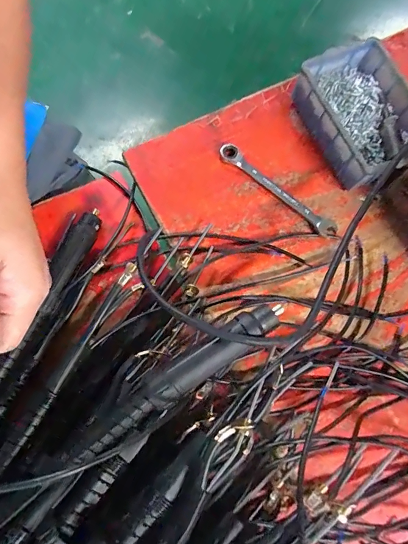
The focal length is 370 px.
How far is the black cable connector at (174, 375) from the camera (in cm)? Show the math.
Edges: (66, 460), (281, 306)
Real size across the view ≈ 19.3 cm
Size in pixels = √((281 - 66)² + (460 - 306)²) = 264 px
Depth = focal length × real size / size in pixels = 370 × 19.3 / 264 = 27.0 cm
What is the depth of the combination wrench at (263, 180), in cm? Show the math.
Edges: (221, 147), (335, 235)
Real size across the view ≈ 15.8 cm
Size in pixels = √((335 - 221)² + (235 - 147)²) = 144 px
Depth = focal length × real size / size in pixels = 370 × 15.8 / 144 = 40.6 cm
